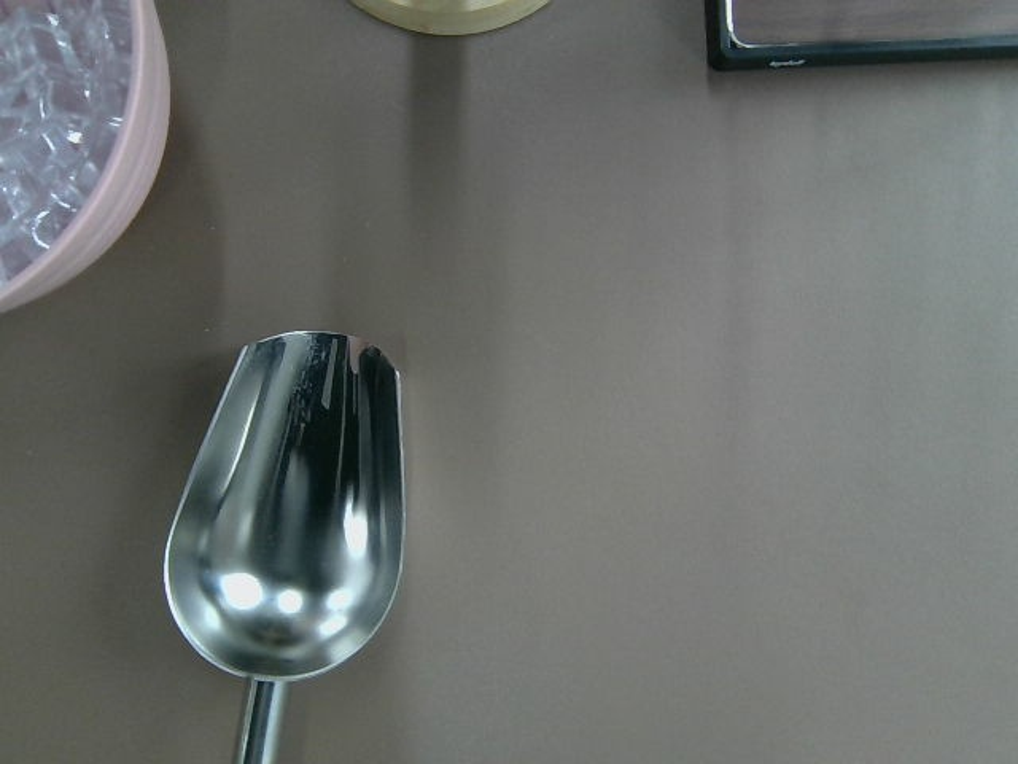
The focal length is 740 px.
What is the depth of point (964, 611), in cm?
36.1
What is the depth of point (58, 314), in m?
0.341
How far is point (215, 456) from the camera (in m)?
0.317
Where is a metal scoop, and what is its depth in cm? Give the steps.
Pixel: (287, 510)
Opposite edges: (243, 676), (358, 344)
Apparent span = √((358 − 243)² + (676 − 344)²) = 351 px
Actual span ≈ 14.8 cm
Distance from the camera = focal length × actual span / apparent span = 740 × 14.8 / 351 = 31.2 cm
